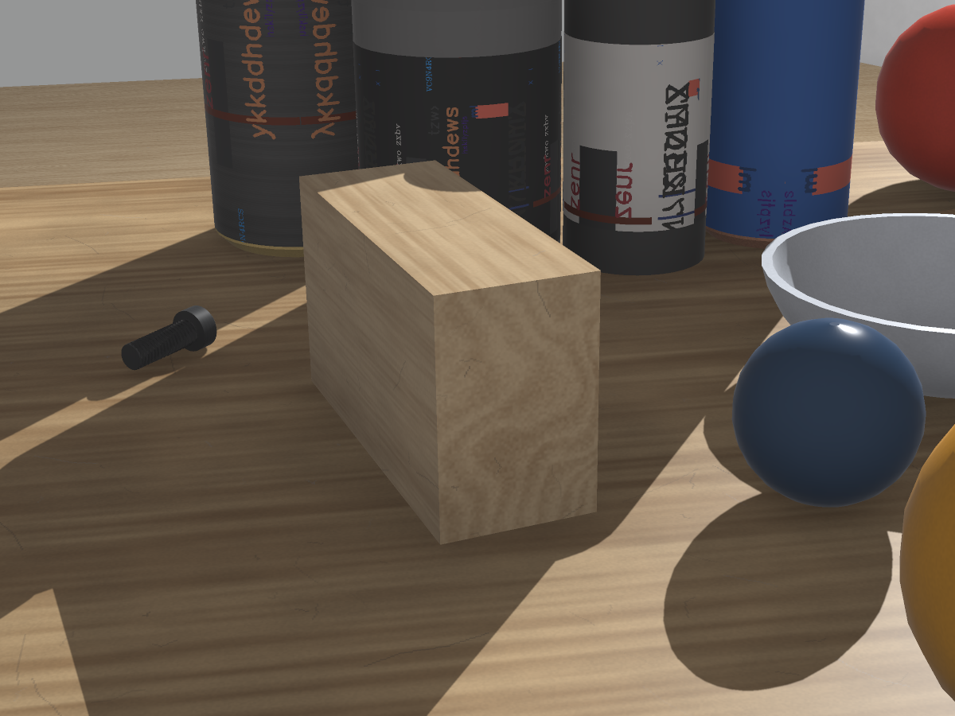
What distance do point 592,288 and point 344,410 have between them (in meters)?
0.094

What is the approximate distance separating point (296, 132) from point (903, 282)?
0.199 metres

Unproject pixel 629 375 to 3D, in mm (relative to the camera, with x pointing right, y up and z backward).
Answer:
(42, -5, -422)

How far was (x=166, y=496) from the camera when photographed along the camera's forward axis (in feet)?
1.180

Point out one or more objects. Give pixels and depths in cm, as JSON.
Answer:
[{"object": "bolt", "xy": [172, 338], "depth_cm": 43.2}]

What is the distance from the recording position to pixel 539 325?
32.6cm

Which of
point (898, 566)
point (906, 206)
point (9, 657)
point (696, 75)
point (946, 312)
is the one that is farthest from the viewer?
point (906, 206)

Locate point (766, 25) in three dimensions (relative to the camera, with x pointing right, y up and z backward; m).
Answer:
(0.093, 0.107, -0.492)

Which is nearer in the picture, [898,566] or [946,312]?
[898,566]

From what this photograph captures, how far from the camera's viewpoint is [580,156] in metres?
0.495

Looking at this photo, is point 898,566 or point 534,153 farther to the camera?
point 534,153

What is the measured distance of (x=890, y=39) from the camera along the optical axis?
15.821ft

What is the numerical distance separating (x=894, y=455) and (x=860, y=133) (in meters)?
3.916

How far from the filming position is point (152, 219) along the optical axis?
56.6cm

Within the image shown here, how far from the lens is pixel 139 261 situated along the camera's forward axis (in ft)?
1.711

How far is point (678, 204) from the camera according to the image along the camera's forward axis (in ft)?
1.622

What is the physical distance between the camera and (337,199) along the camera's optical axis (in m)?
0.380

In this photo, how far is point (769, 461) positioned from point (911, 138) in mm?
266
